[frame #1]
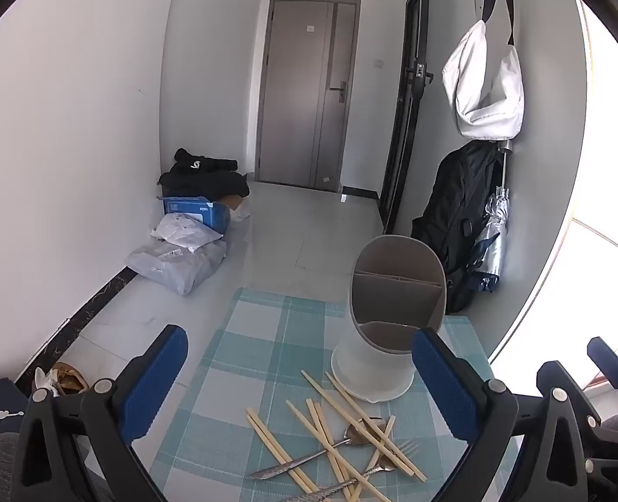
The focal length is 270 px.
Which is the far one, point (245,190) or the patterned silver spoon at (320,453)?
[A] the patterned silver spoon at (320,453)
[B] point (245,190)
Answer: B
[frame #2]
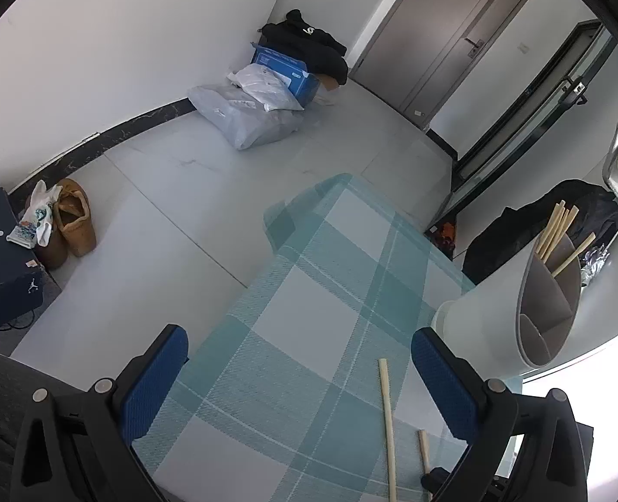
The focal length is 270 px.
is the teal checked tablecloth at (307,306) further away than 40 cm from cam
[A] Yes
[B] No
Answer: B
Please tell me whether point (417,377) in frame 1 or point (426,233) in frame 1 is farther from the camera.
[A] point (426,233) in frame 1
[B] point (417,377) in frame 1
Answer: A
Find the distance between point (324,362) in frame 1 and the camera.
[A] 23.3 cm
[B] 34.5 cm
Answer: B
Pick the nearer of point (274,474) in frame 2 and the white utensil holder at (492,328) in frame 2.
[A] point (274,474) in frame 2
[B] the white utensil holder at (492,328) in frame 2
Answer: A
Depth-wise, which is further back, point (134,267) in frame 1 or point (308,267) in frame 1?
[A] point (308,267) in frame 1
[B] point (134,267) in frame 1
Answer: A
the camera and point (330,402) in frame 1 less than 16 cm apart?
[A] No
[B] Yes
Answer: A
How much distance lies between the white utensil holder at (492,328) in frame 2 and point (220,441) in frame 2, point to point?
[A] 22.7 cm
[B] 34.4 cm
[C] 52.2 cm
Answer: A
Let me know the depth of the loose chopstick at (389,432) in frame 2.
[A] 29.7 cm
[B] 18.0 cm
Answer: B
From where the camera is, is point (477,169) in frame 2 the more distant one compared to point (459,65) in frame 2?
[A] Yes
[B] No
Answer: B
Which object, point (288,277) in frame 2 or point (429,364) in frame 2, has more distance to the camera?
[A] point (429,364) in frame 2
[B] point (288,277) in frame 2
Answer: B
